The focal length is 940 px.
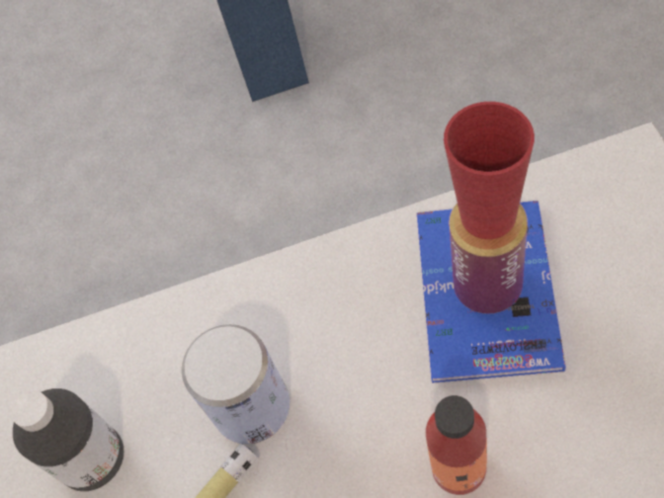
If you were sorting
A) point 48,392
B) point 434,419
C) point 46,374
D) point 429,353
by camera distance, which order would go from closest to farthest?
point 434,419 < point 48,392 < point 429,353 < point 46,374

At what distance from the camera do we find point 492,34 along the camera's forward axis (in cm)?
220.3

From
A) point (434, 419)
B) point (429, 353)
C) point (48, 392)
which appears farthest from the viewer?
point (429, 353)

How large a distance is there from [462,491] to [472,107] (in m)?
0.331

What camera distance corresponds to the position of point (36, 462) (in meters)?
0.791

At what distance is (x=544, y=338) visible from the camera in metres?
0.861

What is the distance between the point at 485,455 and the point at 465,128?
266mm

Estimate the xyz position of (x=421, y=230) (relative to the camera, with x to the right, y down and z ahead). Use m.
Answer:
(0.089, -0.018, 0.936)

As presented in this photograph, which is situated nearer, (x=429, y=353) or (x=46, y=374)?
(x=429, y=353)

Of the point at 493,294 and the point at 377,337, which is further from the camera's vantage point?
the point at 377,337

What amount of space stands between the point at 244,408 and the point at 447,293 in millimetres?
232

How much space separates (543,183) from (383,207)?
1064 mm

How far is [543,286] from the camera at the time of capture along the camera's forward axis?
34.93 inches

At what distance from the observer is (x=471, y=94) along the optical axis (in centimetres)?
212.6

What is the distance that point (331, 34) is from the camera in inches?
89.48

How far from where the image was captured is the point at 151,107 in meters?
2.240

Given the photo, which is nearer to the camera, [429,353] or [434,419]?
[434,419]

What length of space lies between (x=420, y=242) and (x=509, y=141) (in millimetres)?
216

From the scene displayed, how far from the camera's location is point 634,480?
2.621 feet

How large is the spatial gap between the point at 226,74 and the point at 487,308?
152.0 centimetres

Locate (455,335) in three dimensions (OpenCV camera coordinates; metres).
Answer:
(0.115, 0.081, 0.876)

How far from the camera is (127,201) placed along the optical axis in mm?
2117

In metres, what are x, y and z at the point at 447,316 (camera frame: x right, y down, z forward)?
(0.109, 0.064, 0.886)
